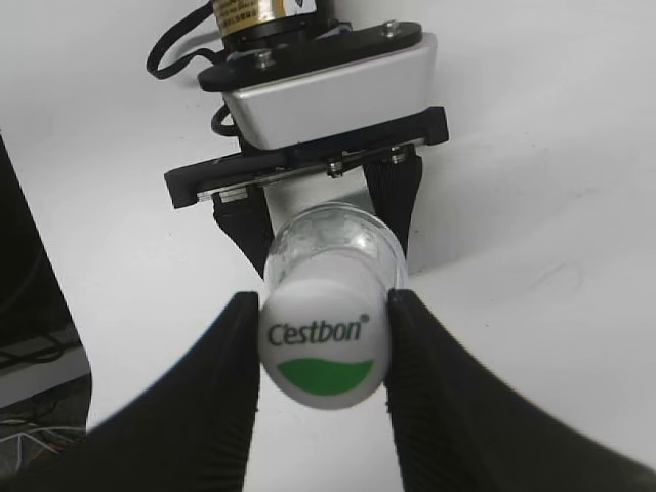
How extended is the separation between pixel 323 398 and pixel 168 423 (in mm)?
45

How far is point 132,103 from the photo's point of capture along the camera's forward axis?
1.014 ft

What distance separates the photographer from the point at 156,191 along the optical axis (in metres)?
0.312

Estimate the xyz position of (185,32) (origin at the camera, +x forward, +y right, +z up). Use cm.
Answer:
(28.5, -8.2, 11.0)

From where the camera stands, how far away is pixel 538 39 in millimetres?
290

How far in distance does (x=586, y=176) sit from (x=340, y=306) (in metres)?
0.243

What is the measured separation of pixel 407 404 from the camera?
0.096m

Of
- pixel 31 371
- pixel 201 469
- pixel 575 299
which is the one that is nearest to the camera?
pixel 201 469

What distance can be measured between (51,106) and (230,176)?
0.486 feet

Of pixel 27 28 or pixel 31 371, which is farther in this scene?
pixel 31 371

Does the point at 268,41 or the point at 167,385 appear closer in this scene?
the point at 167,385

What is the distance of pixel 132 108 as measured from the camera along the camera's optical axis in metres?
0.309

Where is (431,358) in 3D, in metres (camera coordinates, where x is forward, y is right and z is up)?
(0.087, 0.017, -0.023)

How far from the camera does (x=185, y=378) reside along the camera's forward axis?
0.268 feet

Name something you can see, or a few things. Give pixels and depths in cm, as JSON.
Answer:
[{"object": "white cap", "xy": [325, 350], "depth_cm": 10.7}]

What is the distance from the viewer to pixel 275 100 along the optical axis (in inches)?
6.43

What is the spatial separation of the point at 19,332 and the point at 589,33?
65.9cm

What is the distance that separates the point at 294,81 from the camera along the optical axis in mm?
162
